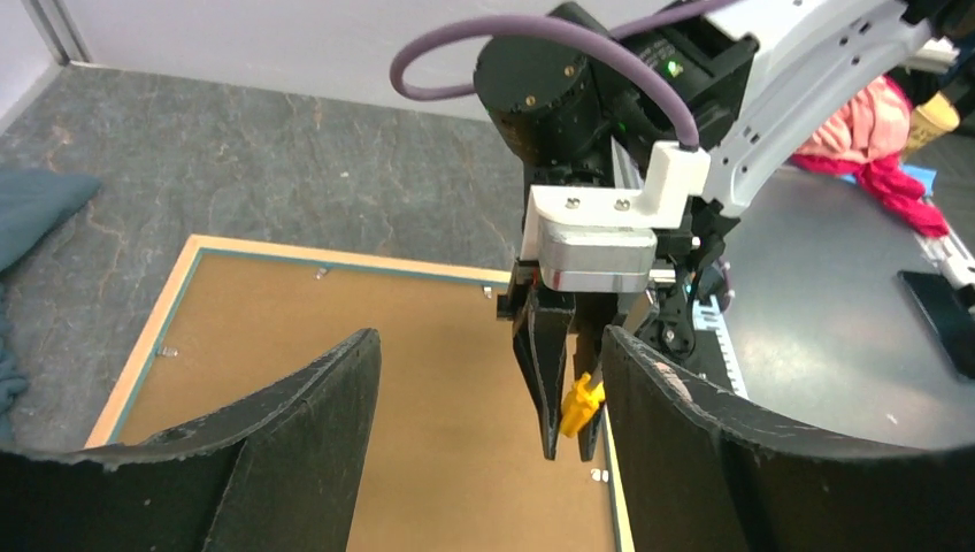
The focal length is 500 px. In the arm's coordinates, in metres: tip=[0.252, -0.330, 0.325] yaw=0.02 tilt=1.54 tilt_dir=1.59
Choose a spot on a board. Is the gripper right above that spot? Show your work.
Board: at (262, 304)
Going straight down, the gripper lands at: (442, 535)
Gap right in the picture ≈ -0.185 m
Gap up in the picture ≈ 0.196 m
Picture right, in the arm's axes = (cos(yaw), sin(yaw)) = (cos(0.02), sin(0.02)) = (1.000, 0.020)
Picture up, in the arm's axes = (-sin(yaw), cos(yaw)) = (-0.020, 1.000)
Move = gap right × picture right + gap up × picture up = -0.185 × (1.000, 0.020) + 0.196 × (-0.020, 1.000) = (-0.189, 0.192) m
New position = tip + move = (0.252, -0.330) + (-0.189, 0.192) = (0.063, -0.138) m
Distance to move = √((-0.189)² + 0.192²) = 0.269 m
Lined up (within 0.02 m)? 0.269 ≥ 0.02, so no
